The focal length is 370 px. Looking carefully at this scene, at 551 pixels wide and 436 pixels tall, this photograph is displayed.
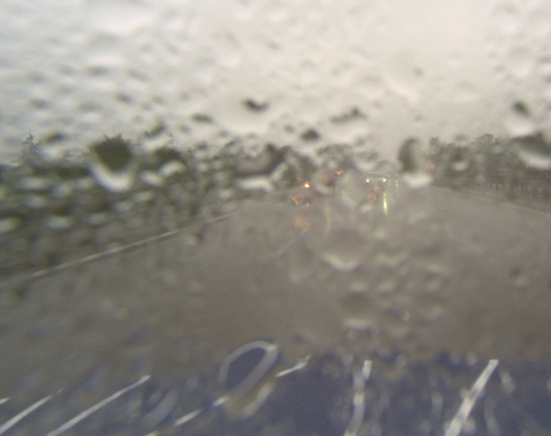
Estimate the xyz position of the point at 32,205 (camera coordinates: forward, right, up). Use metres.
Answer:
(12.64, -6.54, 0.47)

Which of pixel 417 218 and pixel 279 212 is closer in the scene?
pixel 417 218

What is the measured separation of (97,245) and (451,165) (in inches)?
1182

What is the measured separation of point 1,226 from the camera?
11.8m

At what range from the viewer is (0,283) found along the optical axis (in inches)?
312

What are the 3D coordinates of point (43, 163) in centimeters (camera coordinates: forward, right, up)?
(8117, -4089, 1073)

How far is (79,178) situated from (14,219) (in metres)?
27.1

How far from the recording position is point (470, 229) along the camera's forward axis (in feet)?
29.9

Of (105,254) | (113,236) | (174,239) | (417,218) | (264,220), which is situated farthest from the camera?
(264,220)

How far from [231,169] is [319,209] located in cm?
2204

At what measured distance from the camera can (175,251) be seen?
30.6 ft

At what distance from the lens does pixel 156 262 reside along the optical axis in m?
8.33

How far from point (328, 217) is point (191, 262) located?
6.66 m

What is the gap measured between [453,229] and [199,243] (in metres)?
6.65

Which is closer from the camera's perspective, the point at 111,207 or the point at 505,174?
the point at 111,207

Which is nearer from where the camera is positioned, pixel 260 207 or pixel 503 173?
pixel 260 207

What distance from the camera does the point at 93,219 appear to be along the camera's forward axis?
1471cm

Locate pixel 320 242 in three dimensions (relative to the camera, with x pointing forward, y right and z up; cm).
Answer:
(860, 112, -55)

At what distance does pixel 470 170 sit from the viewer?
31.4 metres

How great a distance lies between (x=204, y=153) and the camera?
35827 millimetres

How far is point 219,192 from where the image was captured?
80.0ft

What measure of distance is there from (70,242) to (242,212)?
6.76 meters

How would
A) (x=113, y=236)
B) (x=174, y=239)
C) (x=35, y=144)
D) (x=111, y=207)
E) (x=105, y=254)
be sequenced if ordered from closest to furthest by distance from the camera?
(x=105, y=254), (x=174, y=239), (x=113, y=236), (x=111, y=207), (x=35, y=144)
